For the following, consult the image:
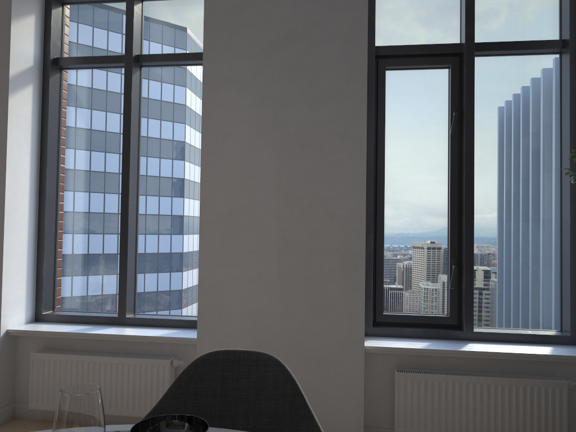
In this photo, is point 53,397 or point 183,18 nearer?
point 53,397

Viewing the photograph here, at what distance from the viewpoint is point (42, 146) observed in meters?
3.56

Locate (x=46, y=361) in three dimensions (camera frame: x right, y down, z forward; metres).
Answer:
(-1.54, 0.93, 3.19)

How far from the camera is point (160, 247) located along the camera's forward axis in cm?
355

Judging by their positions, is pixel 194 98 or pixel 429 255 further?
pixel 194 98

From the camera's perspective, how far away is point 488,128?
327cm

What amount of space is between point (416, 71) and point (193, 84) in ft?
5.08

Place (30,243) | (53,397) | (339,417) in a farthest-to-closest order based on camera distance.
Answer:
(30,243) > (53,397) > (339,417)

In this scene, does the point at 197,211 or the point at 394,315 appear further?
the point at 197,211

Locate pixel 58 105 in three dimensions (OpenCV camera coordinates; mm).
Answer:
(-1695, -817, 3689)

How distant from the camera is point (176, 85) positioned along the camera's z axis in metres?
3.57

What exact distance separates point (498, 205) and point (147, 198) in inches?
94.3

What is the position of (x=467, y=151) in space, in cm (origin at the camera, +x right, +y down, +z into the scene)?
(114, -41, 316)

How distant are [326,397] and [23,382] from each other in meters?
2.03

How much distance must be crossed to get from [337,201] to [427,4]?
1544 millimetres

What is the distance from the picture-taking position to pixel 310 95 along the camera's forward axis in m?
2.97

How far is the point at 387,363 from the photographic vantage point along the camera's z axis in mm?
2997

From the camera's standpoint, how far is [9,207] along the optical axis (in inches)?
128

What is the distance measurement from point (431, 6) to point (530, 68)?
2.51 ft

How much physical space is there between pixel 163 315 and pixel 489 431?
7.18ft

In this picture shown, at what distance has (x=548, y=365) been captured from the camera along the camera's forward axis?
2874 millimetres

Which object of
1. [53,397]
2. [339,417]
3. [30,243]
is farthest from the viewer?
[30,243]

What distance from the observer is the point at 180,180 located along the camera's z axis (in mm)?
3547
